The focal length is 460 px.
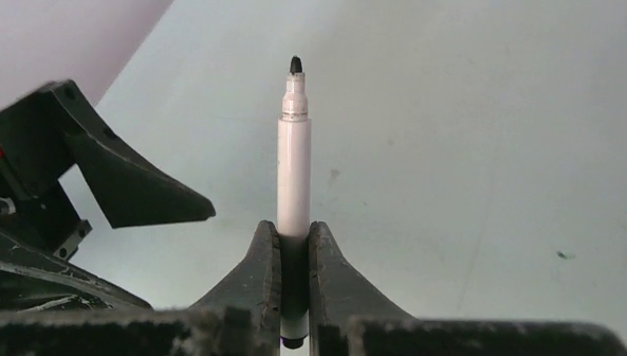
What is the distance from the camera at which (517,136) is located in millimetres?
452

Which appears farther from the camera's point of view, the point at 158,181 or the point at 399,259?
the point at 399,259

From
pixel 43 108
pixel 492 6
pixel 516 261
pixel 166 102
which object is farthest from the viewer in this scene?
pixel 166 102

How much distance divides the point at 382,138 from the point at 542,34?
0.678ft

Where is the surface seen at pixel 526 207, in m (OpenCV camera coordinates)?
(0.191, 0.026, 0.415)

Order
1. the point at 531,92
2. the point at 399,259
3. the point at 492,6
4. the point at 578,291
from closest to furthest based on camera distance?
1. the point at 578,291
2. the point at 399,259
3. the point at 531,92
4. the point at 492,6

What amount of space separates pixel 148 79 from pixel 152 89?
0.031 meters

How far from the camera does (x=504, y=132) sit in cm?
45.9

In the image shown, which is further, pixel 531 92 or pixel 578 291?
pixel 531 92

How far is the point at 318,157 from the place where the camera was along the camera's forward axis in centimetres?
53.4

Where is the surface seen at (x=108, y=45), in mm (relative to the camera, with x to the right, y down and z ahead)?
(-396, -256, 859)

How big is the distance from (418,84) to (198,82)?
0.344 metres

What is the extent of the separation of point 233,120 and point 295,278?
0.516m

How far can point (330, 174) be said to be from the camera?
515mm

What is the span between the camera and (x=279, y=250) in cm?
12.5

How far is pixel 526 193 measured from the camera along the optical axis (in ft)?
1.382

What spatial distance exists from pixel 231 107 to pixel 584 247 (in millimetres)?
453

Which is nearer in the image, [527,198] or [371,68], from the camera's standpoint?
[527,198]

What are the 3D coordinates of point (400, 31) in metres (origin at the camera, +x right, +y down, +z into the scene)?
(0.110, -0.187, 0.584)

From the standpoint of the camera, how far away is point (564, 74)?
46.6cm

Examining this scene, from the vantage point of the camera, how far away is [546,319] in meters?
0.366

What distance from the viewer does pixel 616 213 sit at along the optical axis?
0.384 metres

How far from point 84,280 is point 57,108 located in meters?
0.113
